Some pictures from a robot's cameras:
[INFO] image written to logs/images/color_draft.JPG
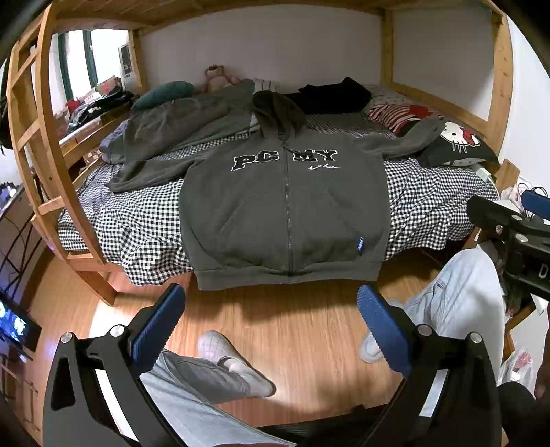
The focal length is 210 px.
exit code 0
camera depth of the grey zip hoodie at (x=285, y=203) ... 51.6 centimetres
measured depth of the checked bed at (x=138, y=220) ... 51.0 centimetres
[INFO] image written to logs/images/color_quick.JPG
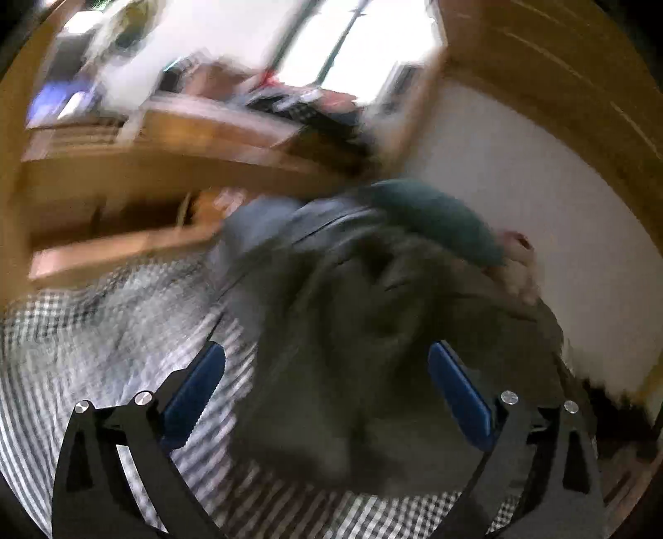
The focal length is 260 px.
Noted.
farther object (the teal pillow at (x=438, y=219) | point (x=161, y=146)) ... the teal pillow at (x=438, y=219)
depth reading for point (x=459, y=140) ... 87.6 centimetres
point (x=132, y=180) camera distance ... 23.4 centimetres
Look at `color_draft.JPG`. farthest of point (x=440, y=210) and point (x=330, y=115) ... point (x=330, y=115)
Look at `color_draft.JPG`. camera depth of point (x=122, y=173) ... 64.1 centimetres
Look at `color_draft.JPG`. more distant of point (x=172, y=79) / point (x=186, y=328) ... point (x=172, y=79)
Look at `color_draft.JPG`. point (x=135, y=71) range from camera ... 103.4 centimetres
